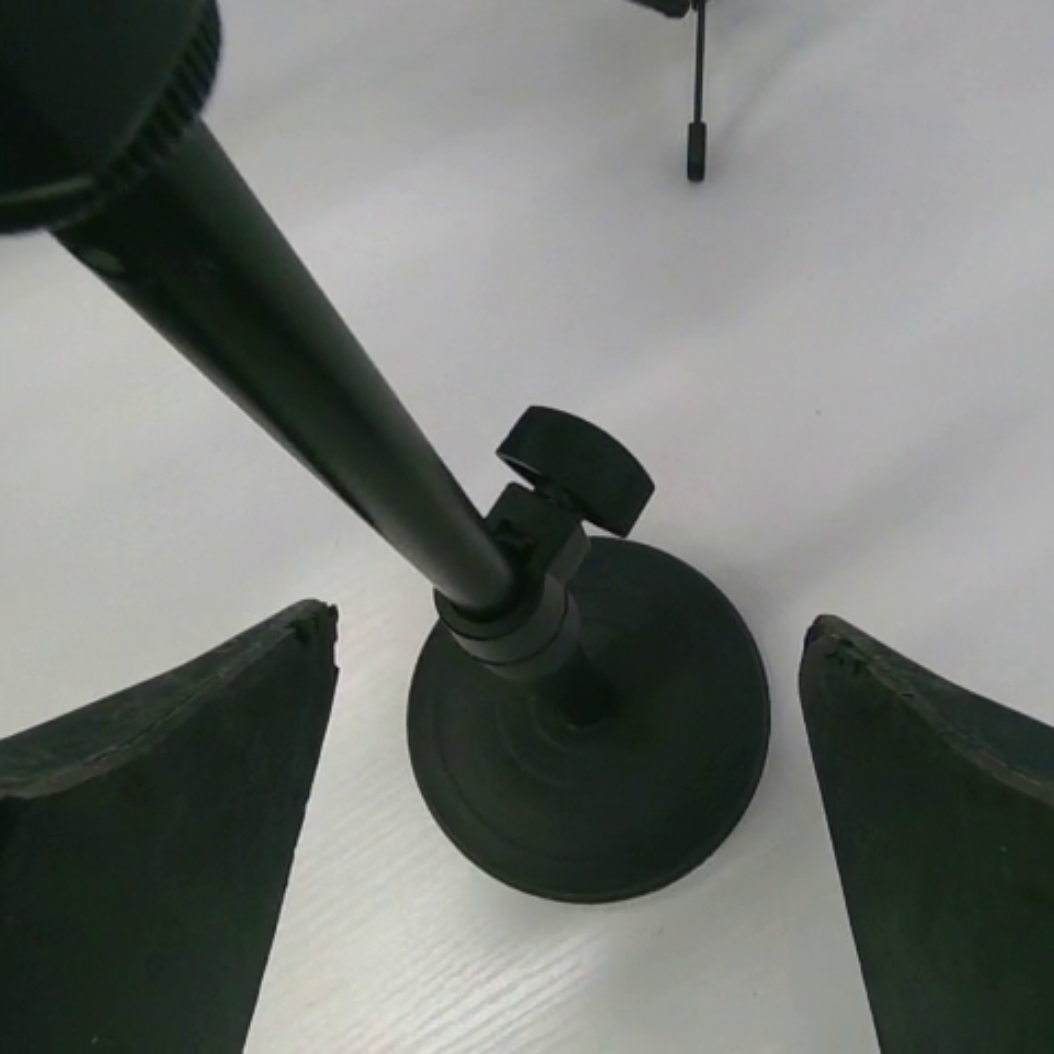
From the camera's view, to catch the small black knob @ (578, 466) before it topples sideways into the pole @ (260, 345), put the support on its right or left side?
left
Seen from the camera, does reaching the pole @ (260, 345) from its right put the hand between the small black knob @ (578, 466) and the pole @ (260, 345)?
yes
